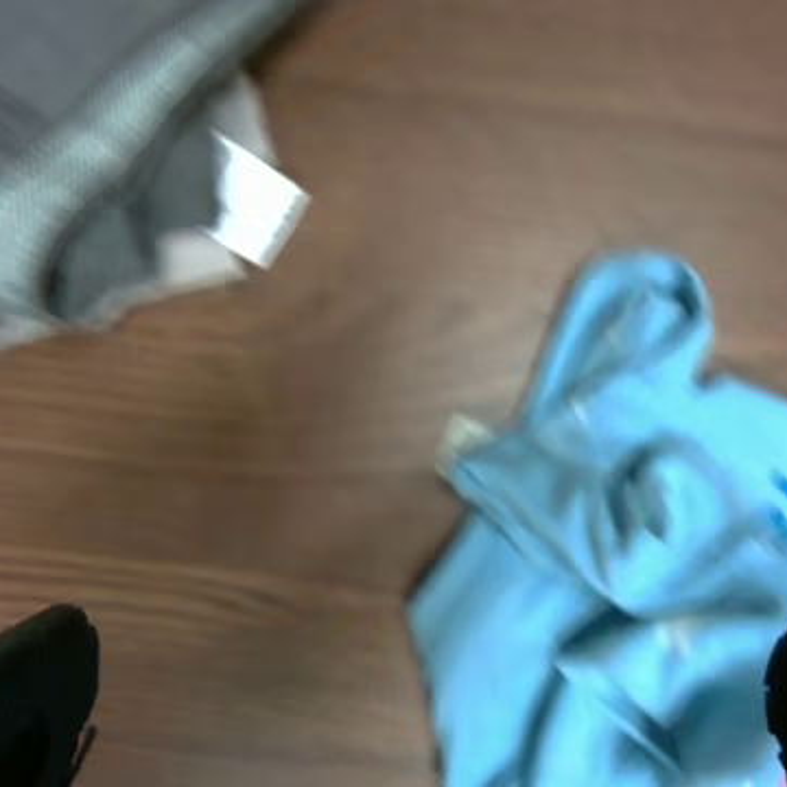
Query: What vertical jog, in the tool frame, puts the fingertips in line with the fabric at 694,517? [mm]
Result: Down 93 mm
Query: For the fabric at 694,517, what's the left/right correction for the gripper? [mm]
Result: Right 101 mm
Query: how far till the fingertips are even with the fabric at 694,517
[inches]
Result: 6.2 in
